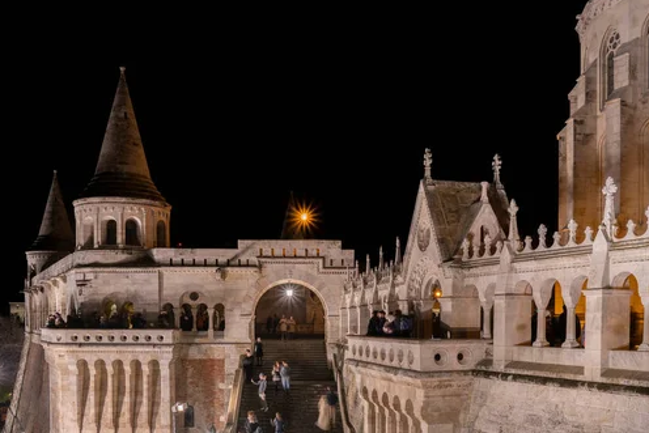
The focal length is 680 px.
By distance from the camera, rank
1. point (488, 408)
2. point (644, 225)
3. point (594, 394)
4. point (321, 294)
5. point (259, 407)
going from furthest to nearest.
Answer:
1. point (321, 294)
2. point (259, 407)
3. point (644, 225)
4. point (488, 408)
5. point (594, 394)

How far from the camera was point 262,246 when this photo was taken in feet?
117

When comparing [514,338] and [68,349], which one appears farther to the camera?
[68,349]

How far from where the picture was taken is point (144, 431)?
31.7 metres

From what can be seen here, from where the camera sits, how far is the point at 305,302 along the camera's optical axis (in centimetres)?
4787

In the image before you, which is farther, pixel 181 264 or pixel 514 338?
pixel 181 264

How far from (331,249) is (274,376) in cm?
893

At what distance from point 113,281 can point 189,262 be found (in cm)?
394

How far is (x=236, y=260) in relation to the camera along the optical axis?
3544 centimetres

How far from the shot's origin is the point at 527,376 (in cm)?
1534

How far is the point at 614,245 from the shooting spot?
13399 millimetres

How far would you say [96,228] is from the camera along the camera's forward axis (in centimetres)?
3663

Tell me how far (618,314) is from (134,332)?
23.6m

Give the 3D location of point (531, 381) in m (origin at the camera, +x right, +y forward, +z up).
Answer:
(4.66, 15.12, -3.70)

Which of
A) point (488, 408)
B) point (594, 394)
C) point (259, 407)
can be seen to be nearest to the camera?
point (594, 394)

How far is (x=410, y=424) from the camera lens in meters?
18.0

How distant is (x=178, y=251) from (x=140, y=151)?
24.1ft

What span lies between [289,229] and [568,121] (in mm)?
25970

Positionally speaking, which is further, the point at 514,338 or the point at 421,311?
the point at 421,311

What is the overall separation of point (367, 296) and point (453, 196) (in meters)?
9.25

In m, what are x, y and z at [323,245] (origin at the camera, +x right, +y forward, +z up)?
(-0.03, 35.70, -1.51)

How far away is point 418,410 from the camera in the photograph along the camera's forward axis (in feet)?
55.9

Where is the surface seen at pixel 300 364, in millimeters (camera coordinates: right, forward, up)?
(-1165, 32736, -7132)
